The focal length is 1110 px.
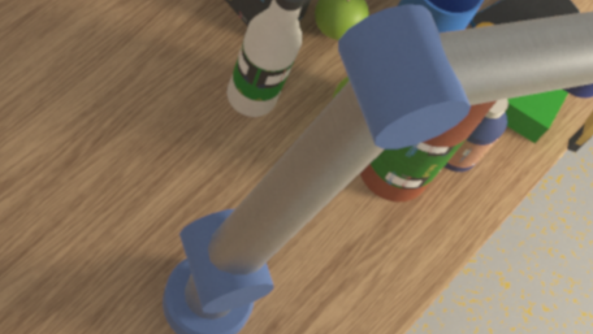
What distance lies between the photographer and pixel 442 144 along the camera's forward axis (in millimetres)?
1146

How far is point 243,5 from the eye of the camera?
4.328 feet

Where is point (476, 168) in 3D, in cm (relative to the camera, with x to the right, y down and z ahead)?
(21.6, 0.2, 133.1)

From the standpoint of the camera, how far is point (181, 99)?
1.285 meters

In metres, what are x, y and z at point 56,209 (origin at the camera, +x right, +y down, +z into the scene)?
(-0.258, 0.046, 1.201)

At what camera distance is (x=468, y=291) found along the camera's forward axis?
6.879 ft

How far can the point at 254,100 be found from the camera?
125.8 centimetres

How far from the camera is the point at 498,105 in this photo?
3.991ft

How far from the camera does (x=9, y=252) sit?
117.2cm

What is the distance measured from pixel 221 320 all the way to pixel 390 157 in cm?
25.2

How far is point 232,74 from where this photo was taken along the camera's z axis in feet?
4.173

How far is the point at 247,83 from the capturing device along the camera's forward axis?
123.1 centimetres

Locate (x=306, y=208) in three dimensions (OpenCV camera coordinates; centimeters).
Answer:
(0.8, 3.4, 90.7)
